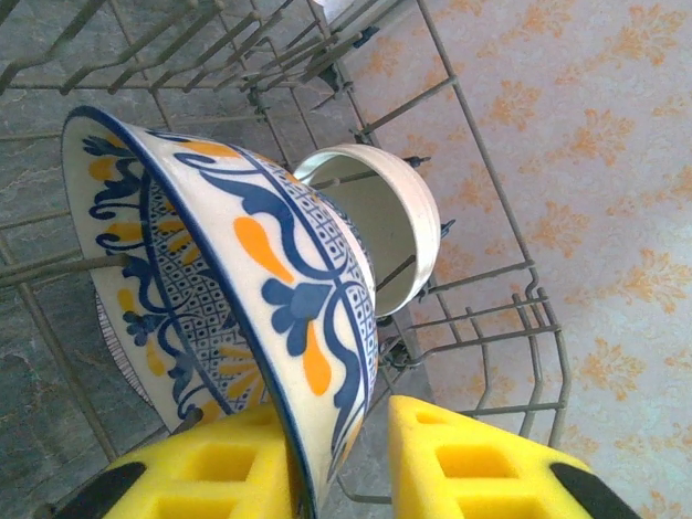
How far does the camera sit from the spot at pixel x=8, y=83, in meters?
0.236 meters
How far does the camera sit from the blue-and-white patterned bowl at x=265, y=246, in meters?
0.076 meters
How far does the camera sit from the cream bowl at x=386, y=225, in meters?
0.287 meters
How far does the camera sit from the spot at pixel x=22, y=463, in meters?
0.194 meters
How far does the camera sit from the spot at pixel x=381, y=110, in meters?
0.563 meters
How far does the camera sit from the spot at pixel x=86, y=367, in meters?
0.224 meters
